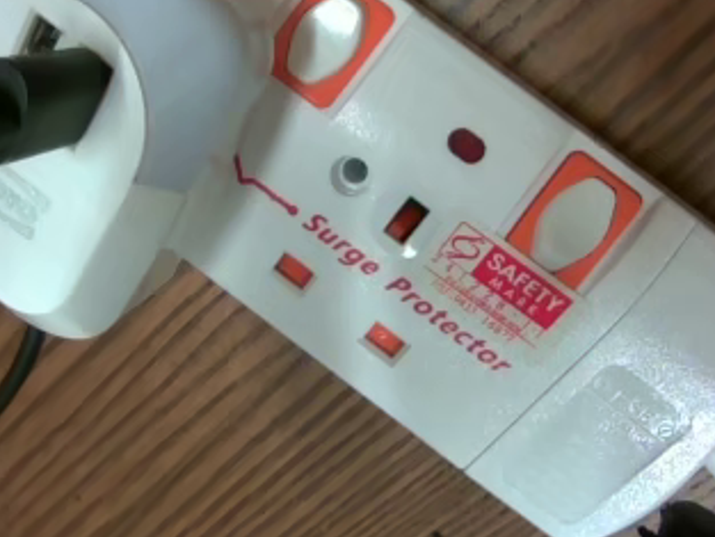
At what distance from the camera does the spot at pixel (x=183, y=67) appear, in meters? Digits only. 0.104
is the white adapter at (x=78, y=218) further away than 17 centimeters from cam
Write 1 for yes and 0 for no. 0
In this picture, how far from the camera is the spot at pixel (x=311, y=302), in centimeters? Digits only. 14.5
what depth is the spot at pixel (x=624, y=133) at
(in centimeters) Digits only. 14.9
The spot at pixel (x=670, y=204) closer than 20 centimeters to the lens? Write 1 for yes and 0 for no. 1
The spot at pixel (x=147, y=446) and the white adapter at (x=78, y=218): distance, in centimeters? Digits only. 10.7
